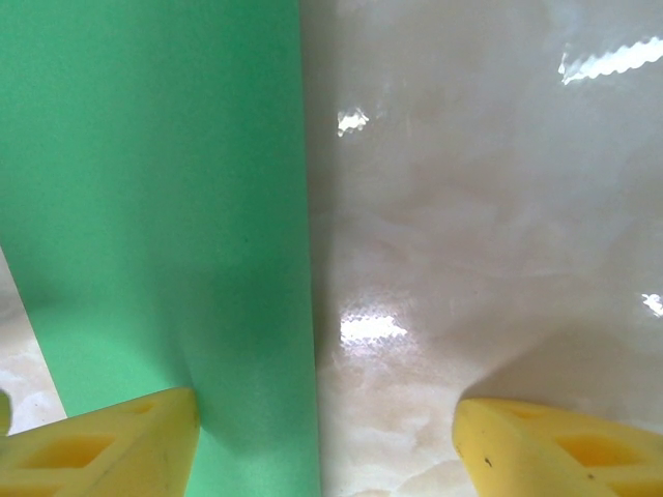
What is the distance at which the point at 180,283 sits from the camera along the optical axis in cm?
8.1

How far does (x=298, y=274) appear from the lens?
0.257 ft

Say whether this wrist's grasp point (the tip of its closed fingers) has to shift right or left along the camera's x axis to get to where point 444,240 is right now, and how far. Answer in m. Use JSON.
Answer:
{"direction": "right", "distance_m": 0.020}

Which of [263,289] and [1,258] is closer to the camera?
[263,289]

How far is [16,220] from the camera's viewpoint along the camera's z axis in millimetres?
93

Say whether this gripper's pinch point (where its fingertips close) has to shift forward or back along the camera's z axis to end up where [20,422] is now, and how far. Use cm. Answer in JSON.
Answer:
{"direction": "forward", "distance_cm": 4.6}

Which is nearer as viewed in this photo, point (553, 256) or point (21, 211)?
point (553, 256)

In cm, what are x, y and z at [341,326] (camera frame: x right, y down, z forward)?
(0.2, 1.6, 8.8)

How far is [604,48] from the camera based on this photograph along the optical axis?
0.057 meters

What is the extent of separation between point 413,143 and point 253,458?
0.077 meters

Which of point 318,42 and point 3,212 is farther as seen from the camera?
point 3,212

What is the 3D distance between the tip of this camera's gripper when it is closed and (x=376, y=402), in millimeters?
10

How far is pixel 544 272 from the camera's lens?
0.236 ft

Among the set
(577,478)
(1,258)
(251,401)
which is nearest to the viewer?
(577,478)

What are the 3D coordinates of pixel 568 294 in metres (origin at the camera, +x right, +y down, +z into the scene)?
(0.042, 0.007, 0.072)

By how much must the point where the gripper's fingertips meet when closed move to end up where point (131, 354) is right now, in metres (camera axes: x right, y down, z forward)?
(-0.049, -0.011, 0.004)

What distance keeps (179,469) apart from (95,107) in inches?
2.87

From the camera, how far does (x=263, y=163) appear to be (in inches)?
2.63

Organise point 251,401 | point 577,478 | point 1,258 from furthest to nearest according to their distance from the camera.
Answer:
point 1,258 > point 251,401 > point 577,478

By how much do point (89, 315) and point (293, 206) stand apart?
2.45 inches

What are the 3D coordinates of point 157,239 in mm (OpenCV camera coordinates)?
(-34, -3, 79)

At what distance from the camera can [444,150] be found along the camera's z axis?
68mm

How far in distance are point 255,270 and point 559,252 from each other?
53 millimetres

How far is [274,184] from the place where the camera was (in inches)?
2.70

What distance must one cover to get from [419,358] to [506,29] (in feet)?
0.203

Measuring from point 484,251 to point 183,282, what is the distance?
5.7cm

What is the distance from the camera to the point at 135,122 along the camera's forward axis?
7.1cm
